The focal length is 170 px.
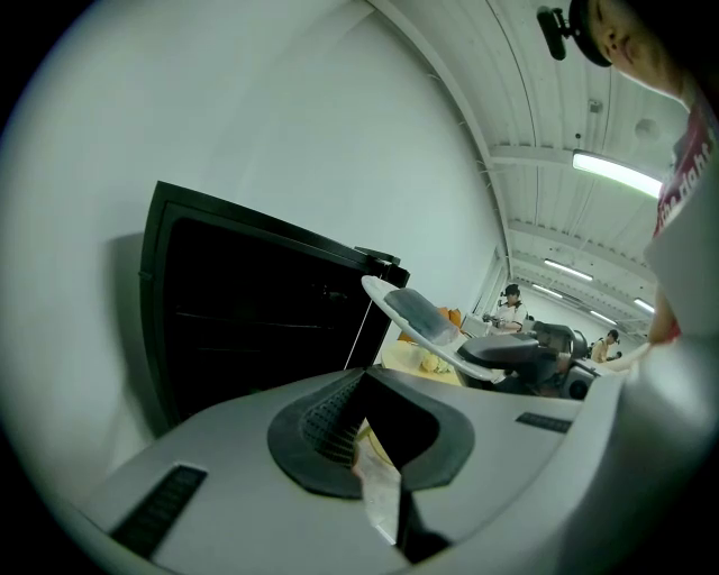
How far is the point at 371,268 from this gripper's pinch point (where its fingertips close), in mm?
238

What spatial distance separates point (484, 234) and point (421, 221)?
1.790m

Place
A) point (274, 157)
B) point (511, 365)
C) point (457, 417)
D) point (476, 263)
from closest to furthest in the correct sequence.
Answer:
point (457, 417) → point (511, 365) → point (274, 157) → point (476, 263)

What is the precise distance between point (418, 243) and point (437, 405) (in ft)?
4.635

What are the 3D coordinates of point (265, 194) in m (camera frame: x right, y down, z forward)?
(-0.412, -0.391, 0.619)

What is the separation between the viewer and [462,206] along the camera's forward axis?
160.3cm

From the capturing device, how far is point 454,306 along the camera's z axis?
2.400 meters

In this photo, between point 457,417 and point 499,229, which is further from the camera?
point 499,229

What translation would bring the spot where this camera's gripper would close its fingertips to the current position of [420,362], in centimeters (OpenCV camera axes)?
(23.2, 26.0, 53.3)

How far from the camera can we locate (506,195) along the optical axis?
207.0cm

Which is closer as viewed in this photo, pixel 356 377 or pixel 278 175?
pixel 356 377

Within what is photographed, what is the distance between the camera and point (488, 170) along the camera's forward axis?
5.263ft

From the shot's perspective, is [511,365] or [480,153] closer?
[511,365]

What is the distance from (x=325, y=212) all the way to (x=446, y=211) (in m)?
1.224

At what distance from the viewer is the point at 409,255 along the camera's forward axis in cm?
132.8

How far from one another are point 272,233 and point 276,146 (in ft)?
2.218

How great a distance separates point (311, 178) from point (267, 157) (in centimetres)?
21.7

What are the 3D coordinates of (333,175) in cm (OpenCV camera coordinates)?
(-14.5, -55.3, 75.7)

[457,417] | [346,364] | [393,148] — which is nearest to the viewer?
[457,417]

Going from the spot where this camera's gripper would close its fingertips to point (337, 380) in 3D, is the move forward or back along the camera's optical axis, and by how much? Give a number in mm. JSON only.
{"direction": "back", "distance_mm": 21}

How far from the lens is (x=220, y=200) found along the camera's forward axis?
0.156 m

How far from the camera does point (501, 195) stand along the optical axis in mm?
2009

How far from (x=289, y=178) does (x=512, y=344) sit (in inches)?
34.69

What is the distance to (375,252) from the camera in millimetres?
318

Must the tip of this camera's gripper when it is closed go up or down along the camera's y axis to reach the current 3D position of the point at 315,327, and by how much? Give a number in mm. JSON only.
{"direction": "down", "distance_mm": 36}

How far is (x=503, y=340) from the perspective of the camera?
0.128 metres

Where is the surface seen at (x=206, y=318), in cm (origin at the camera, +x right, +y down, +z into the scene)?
(-25.5, 5.3, 21.7)
